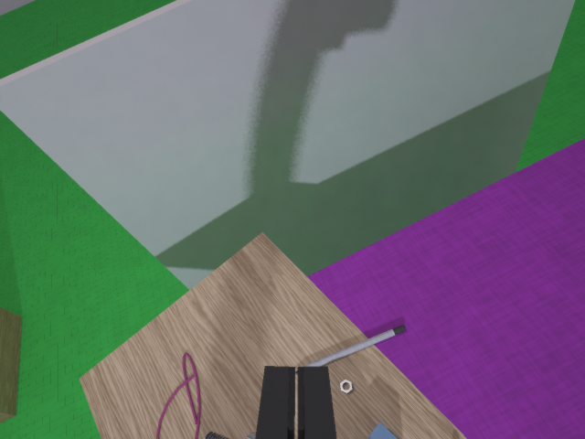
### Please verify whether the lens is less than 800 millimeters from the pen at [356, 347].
yep

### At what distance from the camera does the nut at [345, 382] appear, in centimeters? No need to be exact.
It's about 44 centimeters away.

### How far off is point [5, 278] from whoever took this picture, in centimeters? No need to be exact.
Around 158 centimeters.

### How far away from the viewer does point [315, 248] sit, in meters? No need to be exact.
Roughly 1.01 meters from the viewpoint.

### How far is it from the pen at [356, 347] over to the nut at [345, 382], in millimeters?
About 43 millimeters apart.

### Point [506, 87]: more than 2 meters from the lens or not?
nope

